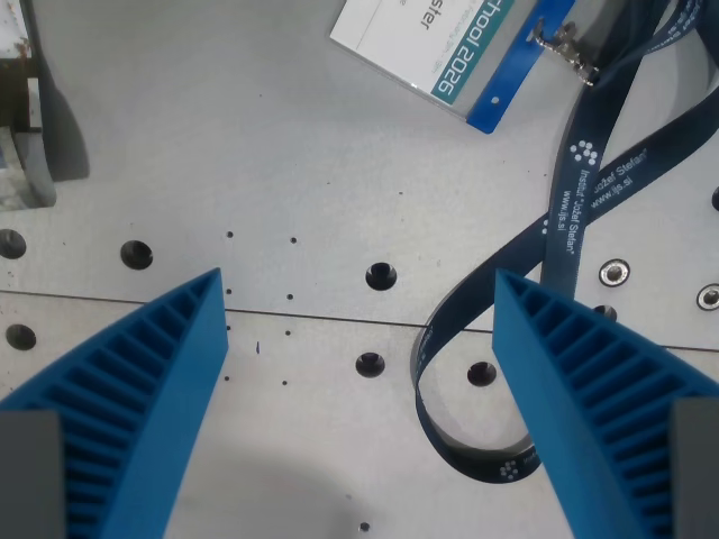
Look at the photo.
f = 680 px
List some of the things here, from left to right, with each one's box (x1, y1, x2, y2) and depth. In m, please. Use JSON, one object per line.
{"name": "dark blue lanyard", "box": [412, 0, 719, 483], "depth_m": 0.368}
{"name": "metal clamp", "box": [531, 19, 599, 86], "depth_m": 0.338}

